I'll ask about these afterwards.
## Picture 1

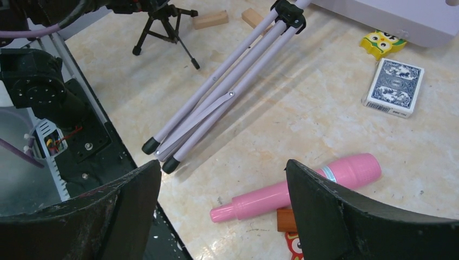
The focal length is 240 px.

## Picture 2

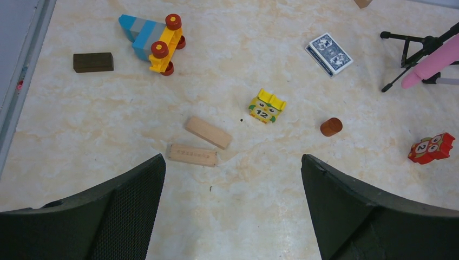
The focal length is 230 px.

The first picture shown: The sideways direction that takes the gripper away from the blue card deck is left.
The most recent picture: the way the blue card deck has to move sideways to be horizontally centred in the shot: left.
